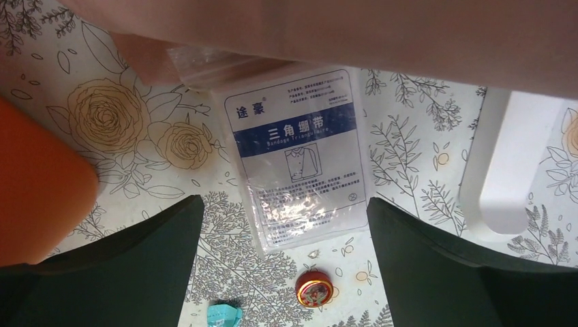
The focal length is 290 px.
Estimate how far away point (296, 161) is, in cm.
14.2
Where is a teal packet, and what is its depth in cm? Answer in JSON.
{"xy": [223, 315], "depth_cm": 20.0}
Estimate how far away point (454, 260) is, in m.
0.073
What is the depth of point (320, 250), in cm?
19.4
